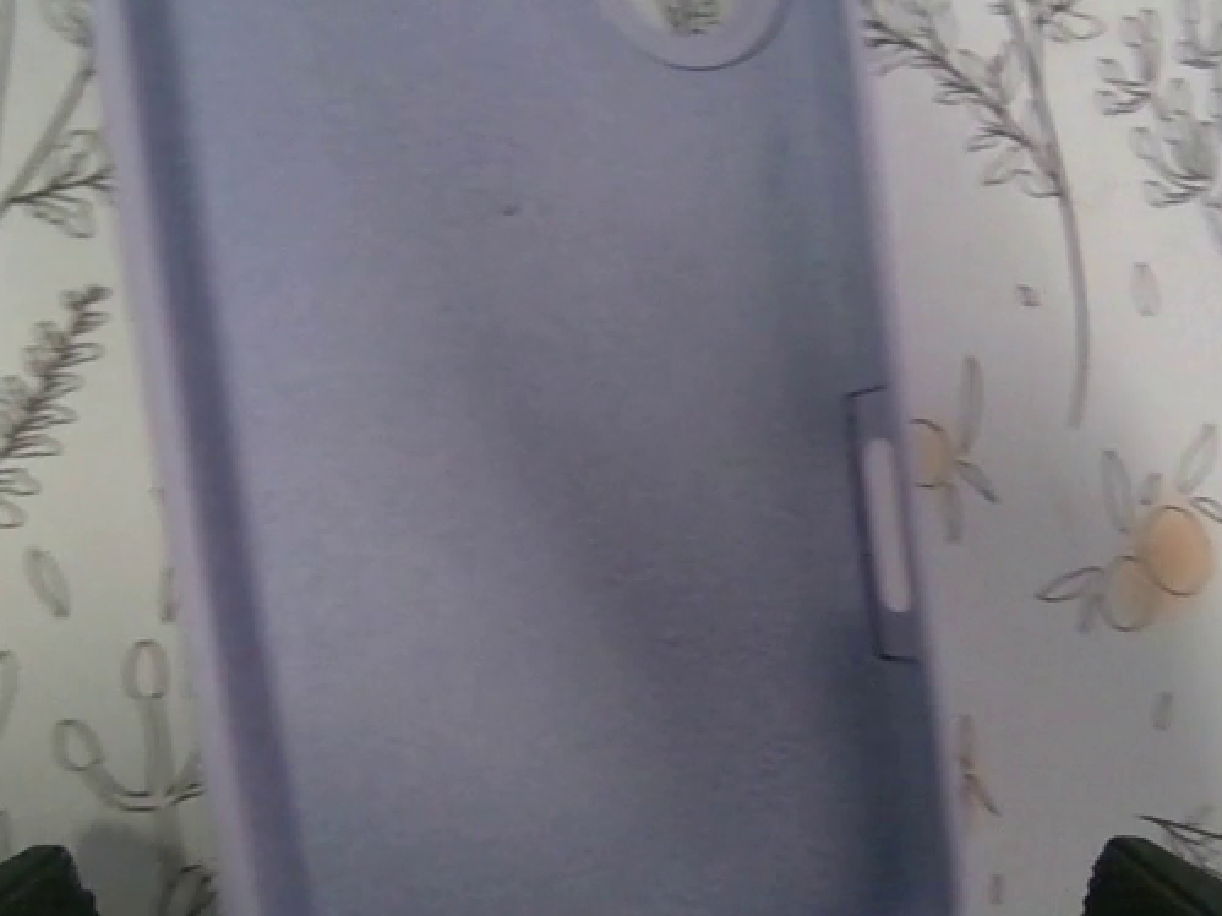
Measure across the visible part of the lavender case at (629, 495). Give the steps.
Real span ≈ 8.1 cm
Endpoints: (178, 550), (900, 463)
Apparent span = √((900 - 178)² + (550 - 463)²) = 727 px
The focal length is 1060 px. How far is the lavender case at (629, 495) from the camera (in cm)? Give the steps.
Distance from the camera = focal length · real span / apparent span = 1060 · 8.1 / 727 = 11.8 cm
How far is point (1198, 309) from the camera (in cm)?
14.2
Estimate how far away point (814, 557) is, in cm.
12.1
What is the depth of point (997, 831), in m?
0.13
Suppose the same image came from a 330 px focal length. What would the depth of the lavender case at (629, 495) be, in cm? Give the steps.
Distance from the camera = focal length · real span / apparent span = 330 · 8.1 / 727 = 3.7 cm
